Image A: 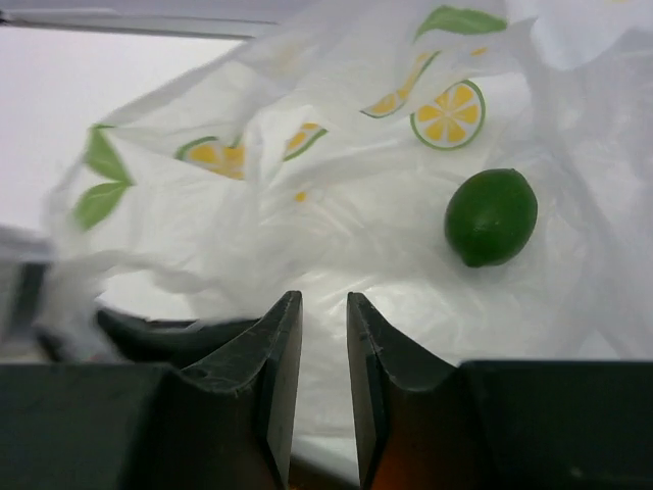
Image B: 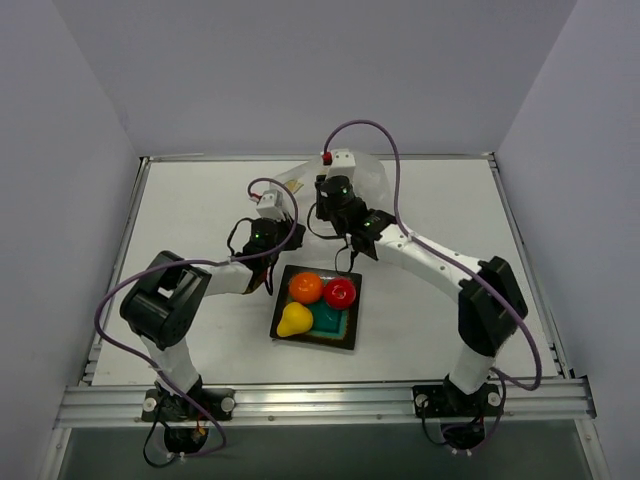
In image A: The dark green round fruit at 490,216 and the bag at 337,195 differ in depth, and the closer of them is the dark green round fruit.
